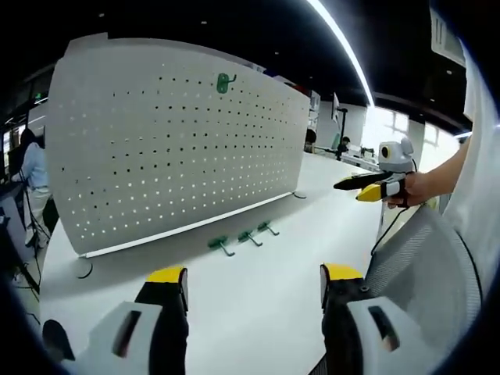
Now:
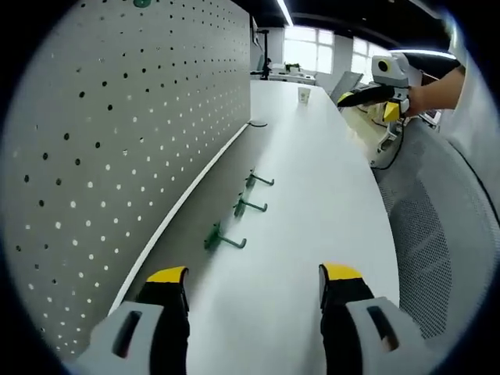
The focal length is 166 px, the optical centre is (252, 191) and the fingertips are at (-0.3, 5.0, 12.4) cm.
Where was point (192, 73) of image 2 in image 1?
[248, 143]
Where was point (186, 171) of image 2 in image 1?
[217, 205]
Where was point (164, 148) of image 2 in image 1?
[206, 184]
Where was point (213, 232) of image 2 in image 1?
[217, 240]
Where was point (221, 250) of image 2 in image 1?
[216, 252]
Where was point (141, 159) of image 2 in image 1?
[188, 184]
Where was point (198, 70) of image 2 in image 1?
[253, 143]
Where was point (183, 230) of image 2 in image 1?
[195, 235]
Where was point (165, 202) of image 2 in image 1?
[185, 218]
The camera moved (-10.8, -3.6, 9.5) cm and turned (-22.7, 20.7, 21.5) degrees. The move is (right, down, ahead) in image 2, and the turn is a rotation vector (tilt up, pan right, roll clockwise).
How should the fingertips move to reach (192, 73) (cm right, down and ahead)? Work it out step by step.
Same point in image 1: (248, 143)
Lens distortion: too large to triangulate
Depth ≈ 18.9 cm
Right of the camera ≈ -9.0 cm
Down from the camera ≈ -17.7 cm
From the fingertips = (right, down, depth) - fingertips = (-9.0, -17.7, 18.9) - (-0.3, 5.0, 12.4) = (-8.7, -22.7, 6.5) cm
Is that point where the fingertips would close? no
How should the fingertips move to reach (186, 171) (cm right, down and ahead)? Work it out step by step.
Same point in image 1: (217, 205)
Lens distortion: too large to triangulate
Depth ≈ 24.9 cm
Right of the camera ≈ -10.6 cm
Down from the camera ≈ -3.2 cm
From the fingertips = (right, down, depth) - fingertips = (-10.6, -3.2, 24.9) - (-0.3, 5.0, 12.4) = (-10.3, -8.2, 12.5) cm
Is that point where the fingertips would close? no
